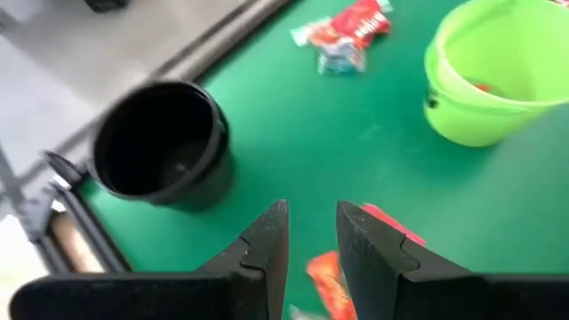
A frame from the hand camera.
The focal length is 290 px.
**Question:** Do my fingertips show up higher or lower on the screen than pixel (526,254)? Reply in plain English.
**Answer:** The fingertips are higher in the camera image.

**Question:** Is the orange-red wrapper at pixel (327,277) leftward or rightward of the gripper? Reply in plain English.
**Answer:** The answer is right.

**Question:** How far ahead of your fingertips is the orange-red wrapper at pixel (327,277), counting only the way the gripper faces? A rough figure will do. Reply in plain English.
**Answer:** Something like 15 centimetres.

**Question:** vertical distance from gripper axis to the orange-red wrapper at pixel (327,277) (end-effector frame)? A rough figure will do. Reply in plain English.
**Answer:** 17 centimetres down in the wrist view.

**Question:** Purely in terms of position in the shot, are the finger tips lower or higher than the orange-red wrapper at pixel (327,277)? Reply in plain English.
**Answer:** The finger tips are higher in the shot.

